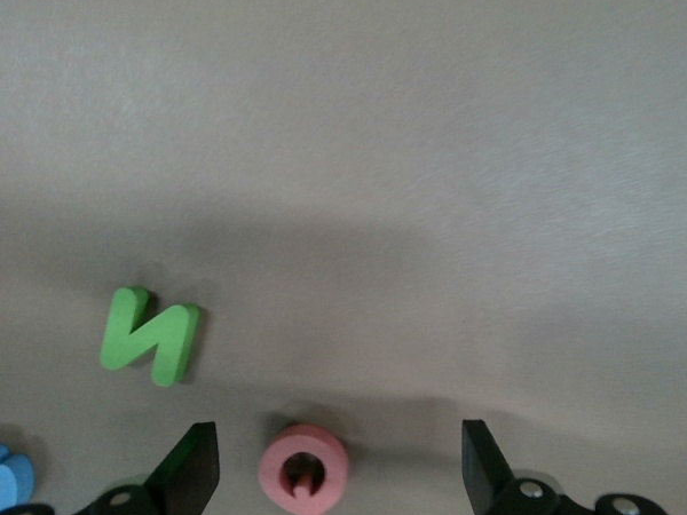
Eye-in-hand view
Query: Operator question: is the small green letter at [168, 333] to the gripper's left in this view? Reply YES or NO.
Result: YES
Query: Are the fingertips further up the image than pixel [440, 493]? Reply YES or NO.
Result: YES
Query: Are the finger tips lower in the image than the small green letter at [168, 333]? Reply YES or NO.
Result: YES
